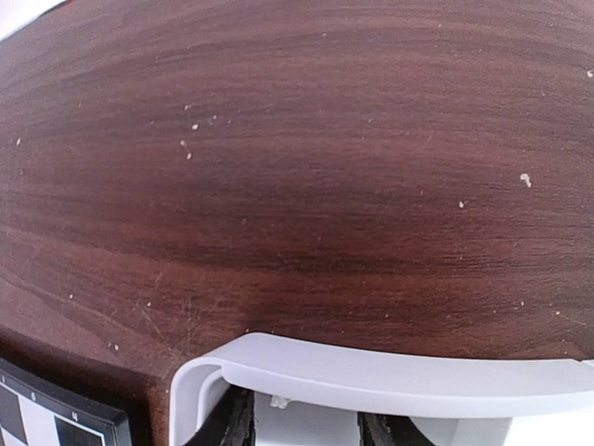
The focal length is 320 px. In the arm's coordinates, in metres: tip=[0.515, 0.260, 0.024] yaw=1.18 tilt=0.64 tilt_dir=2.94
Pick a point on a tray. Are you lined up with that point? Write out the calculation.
Tray: pixel (371, 376)
Where the gripper would land, going straight down: (310, 382)
Offset right in the image ≈ 0.020 m
Offset up in the image ≈ 0.010 m
Image right, in the arm's axes = (cos(yaw), sin(yaw)) = (cos(1.18), sin(1.18)) = (0.381, 0.925)
Image up, in the arm's axes = (-sin(yaw), cos(yaw)) = (-0.925, 0.381)
Move = offset right · image right + offset up · image up = 0.020 · (0.381, 0.925) + 0.010 · (-0.925, 0.381) = (-0.002, 0.022) m
Goal = tip + move = (0.515, 0.260) + (-0.002, 0.022) = (0.513, 0.282) m
Length of the move = √((-0.002)² + 0.022²) = 0.022 m
Lined up (within 0.02 m)? 0.022 ≥ 0.02, so no
